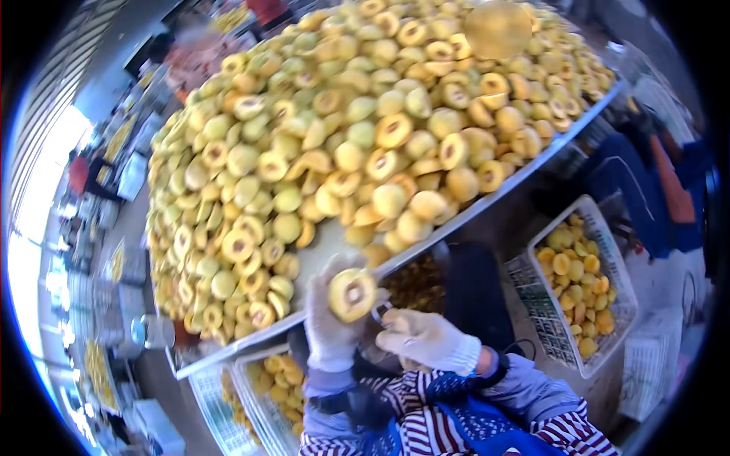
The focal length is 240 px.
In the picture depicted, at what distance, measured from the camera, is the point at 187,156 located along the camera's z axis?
461 mm

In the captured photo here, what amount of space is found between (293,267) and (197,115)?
1.441ft

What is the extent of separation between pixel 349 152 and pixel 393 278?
0.503 metres

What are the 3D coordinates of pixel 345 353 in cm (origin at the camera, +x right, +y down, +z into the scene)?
(-2.7, 18.1, 29.2)

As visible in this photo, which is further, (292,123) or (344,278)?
(292,123)

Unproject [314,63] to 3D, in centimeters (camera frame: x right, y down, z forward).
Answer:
(-12.6, -40.7, 48.1)

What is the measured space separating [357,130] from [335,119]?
2.32 inches

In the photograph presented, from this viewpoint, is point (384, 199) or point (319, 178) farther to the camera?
point (319, 178)

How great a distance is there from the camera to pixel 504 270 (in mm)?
767

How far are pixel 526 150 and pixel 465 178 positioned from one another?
0.186 m

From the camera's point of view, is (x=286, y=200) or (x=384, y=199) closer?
(x=384, y=199)

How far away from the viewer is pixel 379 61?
463 mm

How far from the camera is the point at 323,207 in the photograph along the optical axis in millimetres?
489

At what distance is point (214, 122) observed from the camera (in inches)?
16.45

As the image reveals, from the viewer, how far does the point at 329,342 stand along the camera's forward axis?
27.5 centimetres

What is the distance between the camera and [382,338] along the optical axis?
26.0 centimetres

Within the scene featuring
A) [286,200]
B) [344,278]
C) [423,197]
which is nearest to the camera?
[344,278]

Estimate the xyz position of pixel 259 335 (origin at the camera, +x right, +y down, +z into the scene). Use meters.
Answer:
(-0.247, 0.261, 0.467)

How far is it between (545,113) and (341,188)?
55.9 cm

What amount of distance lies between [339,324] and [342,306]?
0.025 m

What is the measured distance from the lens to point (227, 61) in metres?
0.437

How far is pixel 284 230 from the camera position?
0.512 metres

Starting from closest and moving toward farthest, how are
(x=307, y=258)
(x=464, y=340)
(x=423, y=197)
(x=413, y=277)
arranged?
(x=464, y=340), (x=423, y=197), (x=307, y=258), (x=413, y=277)
